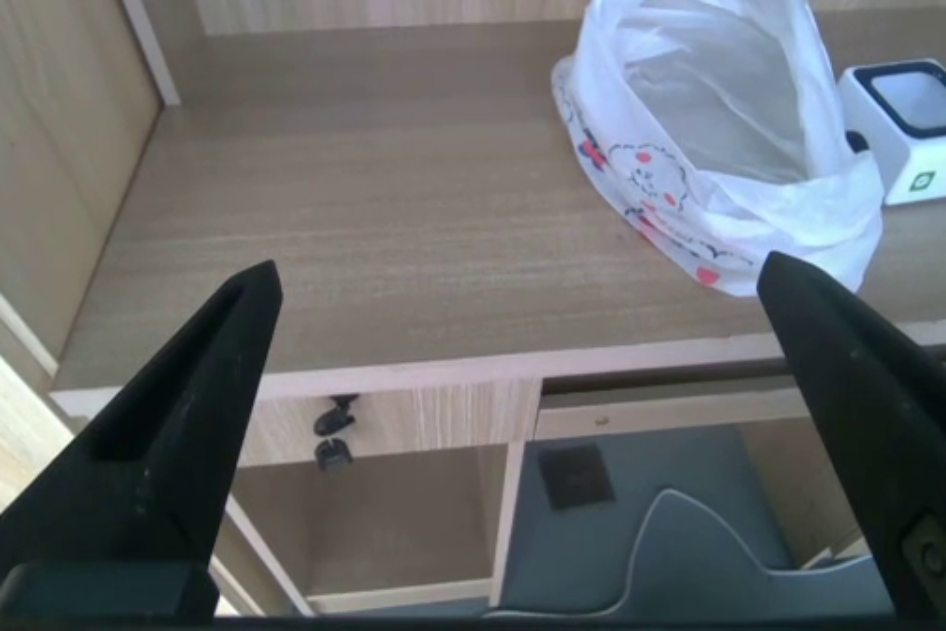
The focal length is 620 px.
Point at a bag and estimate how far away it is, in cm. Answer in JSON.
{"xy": [691, 85], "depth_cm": 60.6}
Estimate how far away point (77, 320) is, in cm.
42.2
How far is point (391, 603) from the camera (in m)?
0.926
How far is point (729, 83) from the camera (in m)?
0.584
